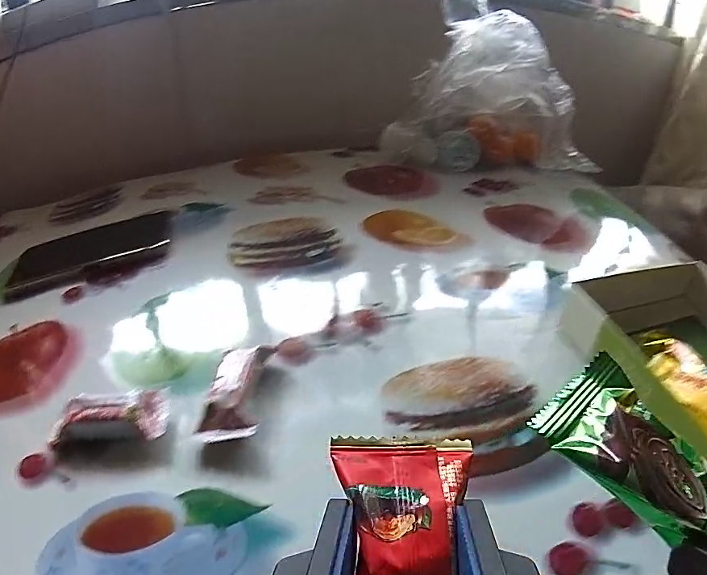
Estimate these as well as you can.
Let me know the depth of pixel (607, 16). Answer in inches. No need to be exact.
24 in
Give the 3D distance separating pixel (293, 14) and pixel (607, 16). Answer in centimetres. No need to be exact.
45 cm
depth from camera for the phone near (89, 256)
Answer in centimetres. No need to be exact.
38 cm
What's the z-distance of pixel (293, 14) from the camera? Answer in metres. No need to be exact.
0.53 m
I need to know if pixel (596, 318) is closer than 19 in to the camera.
yes
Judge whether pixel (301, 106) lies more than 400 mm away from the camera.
yes
